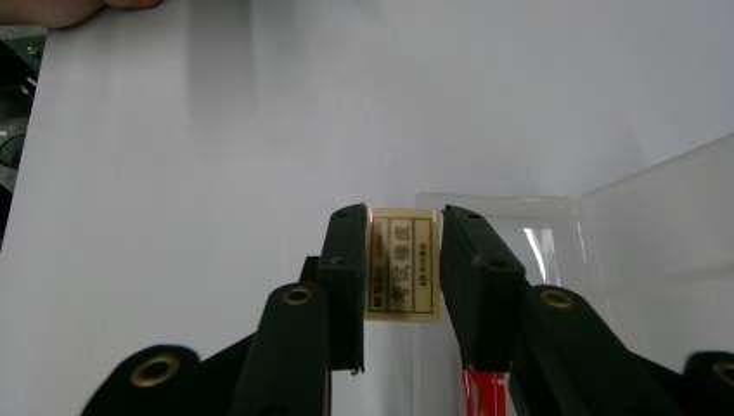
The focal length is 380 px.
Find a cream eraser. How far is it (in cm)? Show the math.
Position in the image: (400, 264)
Edge pixels: (402, 208), (402, 319)
Apparent size = 319 - 208 = 111 px
True size: about 2.8 cm
Distance from the camera = focal length * true size / apparent size = 380 * 2.8 / 111 = 9.6 cm
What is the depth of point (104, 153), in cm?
20.5
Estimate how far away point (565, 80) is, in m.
0.22
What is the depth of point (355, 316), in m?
0.07
